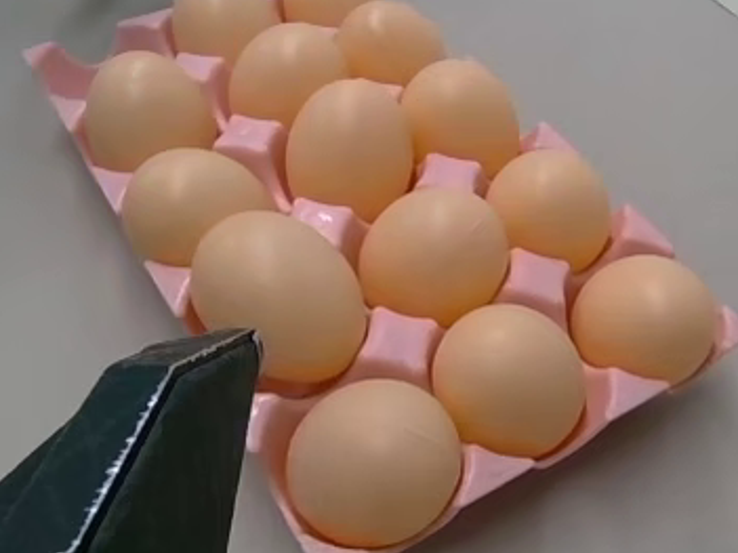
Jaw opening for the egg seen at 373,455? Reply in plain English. Around 4.0cm, I'd say.
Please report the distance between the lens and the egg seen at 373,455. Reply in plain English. Its depth is about 18.5cm.
